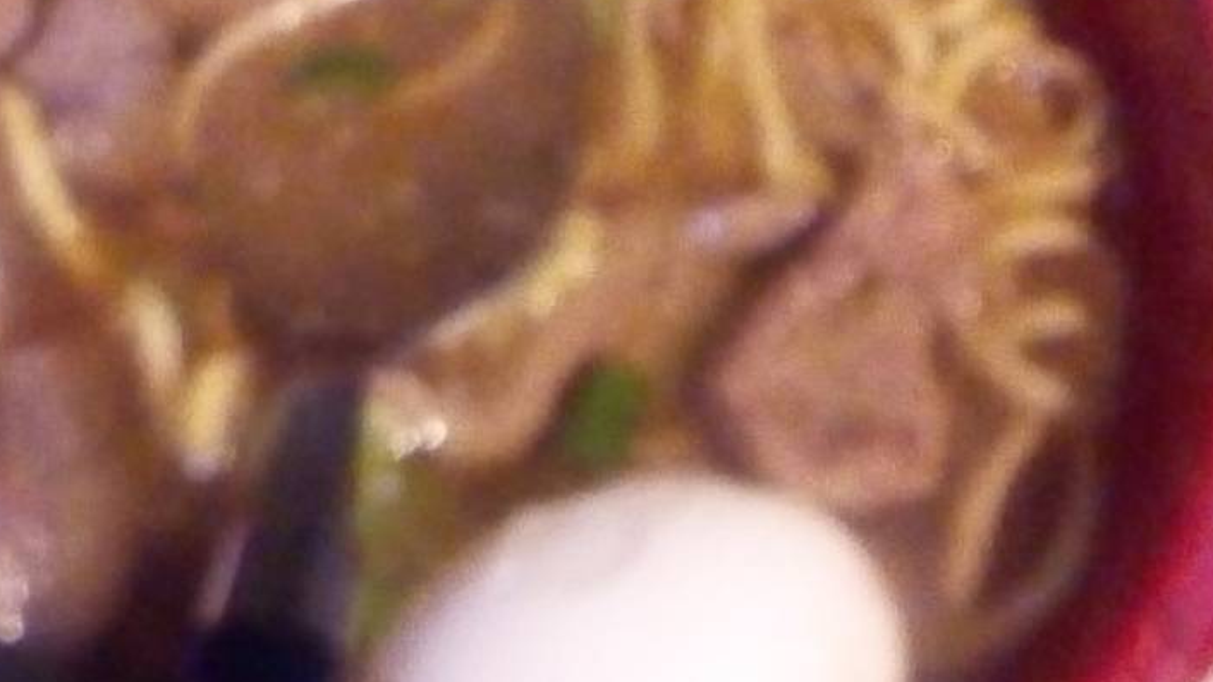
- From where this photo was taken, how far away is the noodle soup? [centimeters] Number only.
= 35.2
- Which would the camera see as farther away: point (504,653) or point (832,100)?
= point (832,100)
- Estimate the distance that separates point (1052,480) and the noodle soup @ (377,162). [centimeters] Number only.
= 7.1
